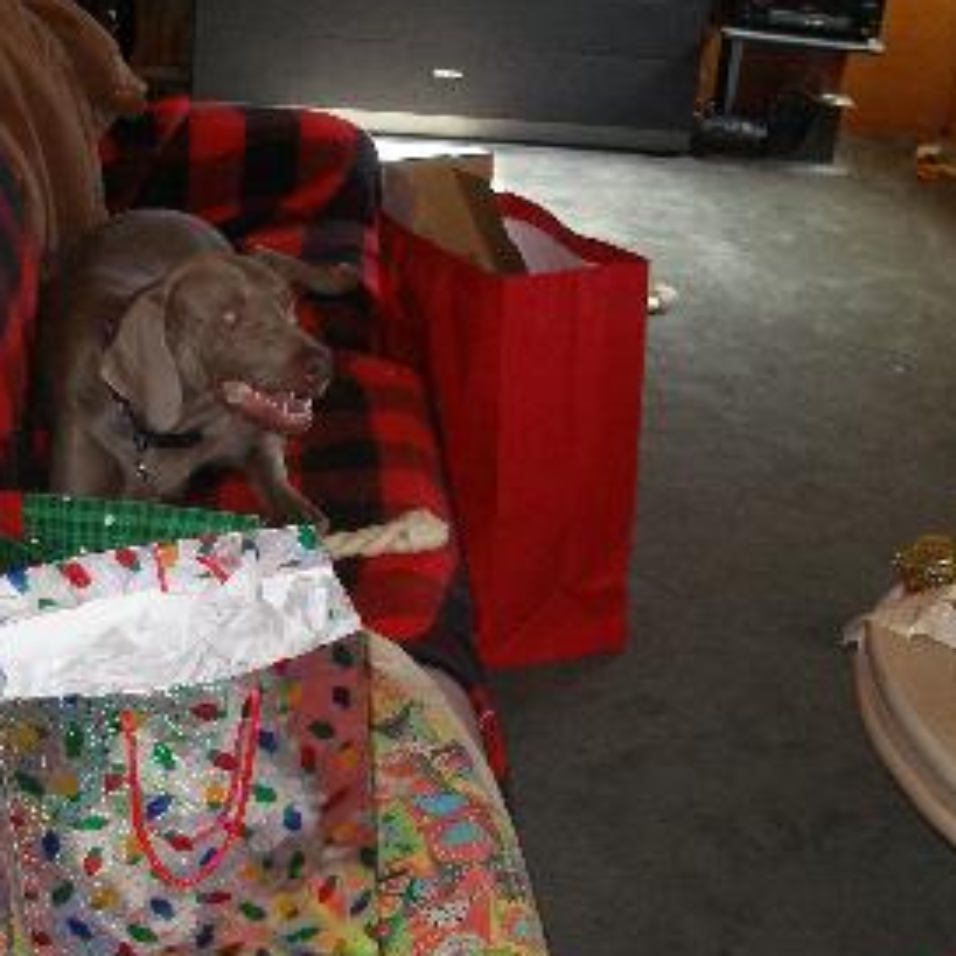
Compute the real length of the red gift bag near (530, 425). In m, please. Digits only. 0.5
Can you tell me which is farther away, the crumpled wrapping paper near (162, 614) or the cardboard box near (453, 208)? cardboard box
How far apart are the crumpled wrapping paper near (162, 614) and the red gift bag near (530, 425) in real space, point to point? In m, please. Digits only. 1.0
